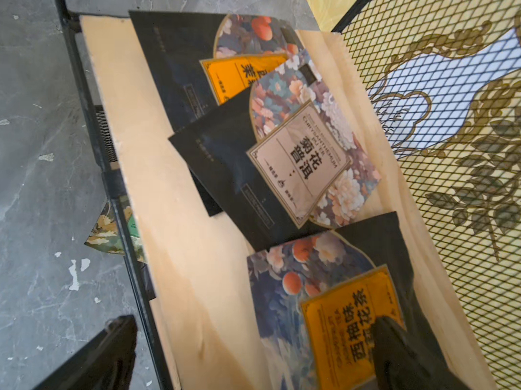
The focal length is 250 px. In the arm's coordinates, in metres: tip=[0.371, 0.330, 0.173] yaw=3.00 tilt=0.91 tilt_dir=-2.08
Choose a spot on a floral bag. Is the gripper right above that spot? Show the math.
Floral bag: at (301, 162)
Spot straight below the gripper: (251, 329)
Gap right in the image: about 0.017 m
Gap up in the image: about 0.064 m
Image right, in the arm's axes = (cos(yaw), sin(yaw)) = (cos(3.00), sin(3.00)) = (-0.990, 0.141)
Image up, in the arm's axes = (-sin(yaw), cos(yaw)) = (-0.141, -0.990)
Move = gap right * image right + gap up * image up = 0.017 * (-0.990, 0.141) + 0.064 * (-0.141, -0.990) = (-0.026, -0.061) m
Goal = tip + move = (0.371, 0.330) + (-0.026, -0.061) = (0.345, 0.269) m
Distance to move = sqrt((-0.026)^2 + (-0.061)^2) = 0.066 m
Lined up (within 0.02 m)? 0.066 >= 0.02, so no
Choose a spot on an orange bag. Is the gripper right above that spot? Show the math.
Orange bag: at (233, 70)
Spot straight below the gripper: (251, 329)
Gap right in the image: about -0.018 m
Gap up in the image: about 0.098 m
Image right, in the arm's axes = (cos(yaw), sin(yaw)) = (cos(3.00), sin(3.00)) = (-0.990, 0.141)
Image up, in the arm's axes = (-sin(yaw), cos(yaw)) = (-0.141, -0.990)
Move = gap right * image right + gap up * image up = -0.018 * (-0.990, 0.141) + 0.098 * (-0.141, -0.990) = (0.004, -0.100) m
Goal = tip + move = (0.371, 0.330) + (0.004, -0.100) = (0.375, 0.230) m
Distance to move = sqrt(0.004^2 + (-0.100)^2) = 0.100 m
Lined up (within 0.02 m)? 0.100 >= 0.02, so no
